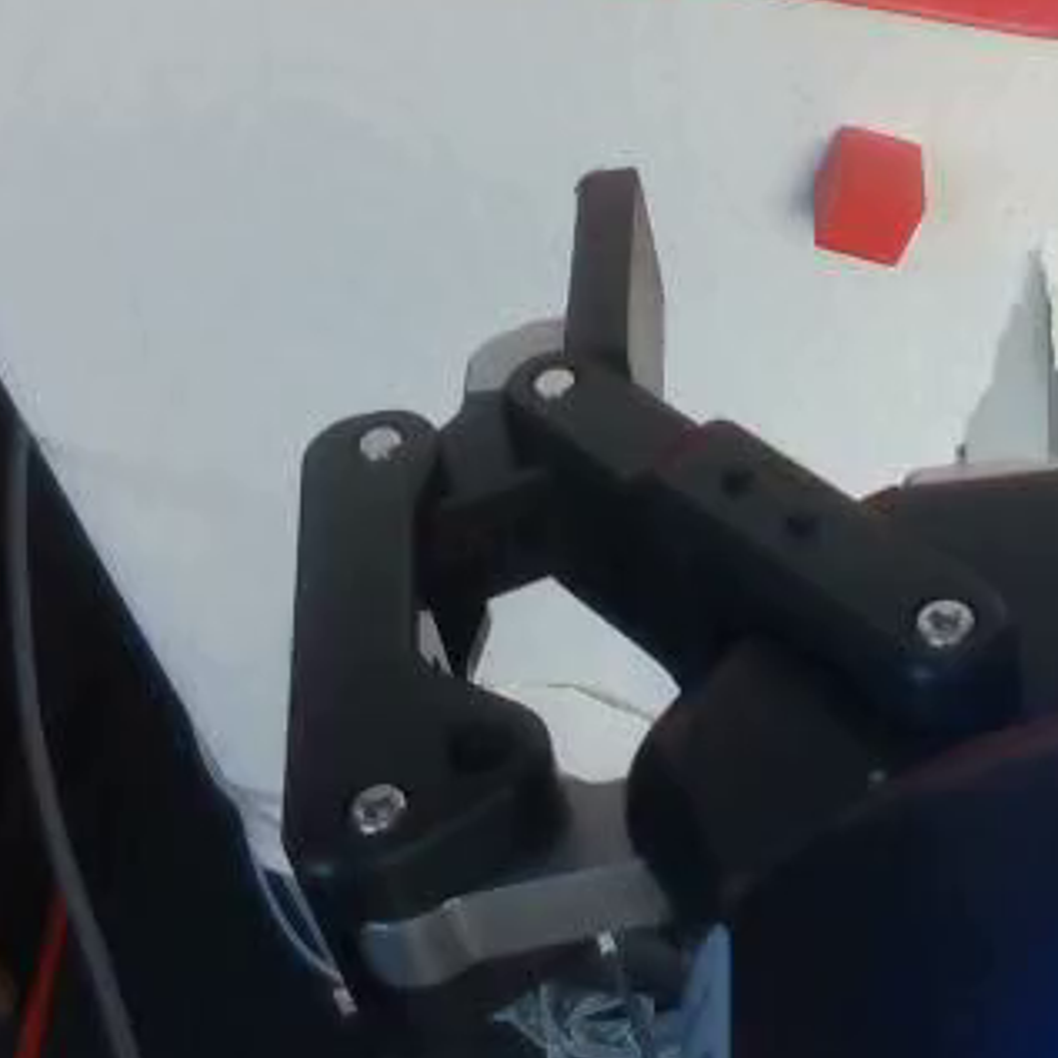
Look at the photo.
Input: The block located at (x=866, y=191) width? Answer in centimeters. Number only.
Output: 3.5
